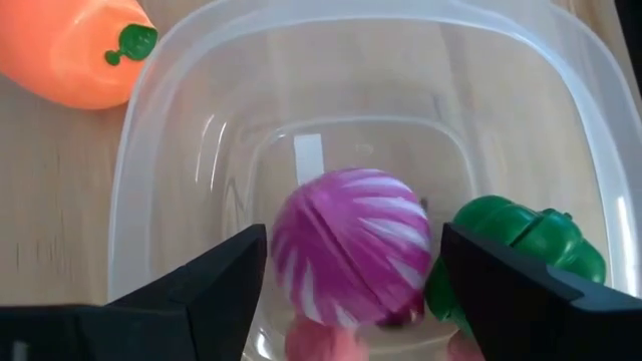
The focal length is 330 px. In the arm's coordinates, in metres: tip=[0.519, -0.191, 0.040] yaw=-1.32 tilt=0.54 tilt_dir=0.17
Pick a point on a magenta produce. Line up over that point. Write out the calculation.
Magenta produce: pixel (351, 246)
Where the gripper would land: (360, 239)
Gap right in the image ~ -0.007 m
Gap up in the image ~ -0.001 m
Image right, in the arm's axes = (cos(yaw), sin(yaw)) = (cos(-1.32), sin(-1.32)) = (0.248, -0.969)
Image up, in the arm's axes = (-sin(yaw), cos(yaw)) = (0.969, 0.248)
Move = gap right * image right + gap up * image up = -0.007 * (0.248, -0.969) + (-0.001) * (0.969, 0.248) = (-0.003, 0.007) m
Target = tip + move = (0.519, -0.191) + (-0.003, 0.007) = (0.516, -0.184) m
Length of the move = sqrt((-0.003)**2 + 0.007**2) = 0.008 m
Already lined up (within 0.02 m)? 0.008 < 0.02, so yes
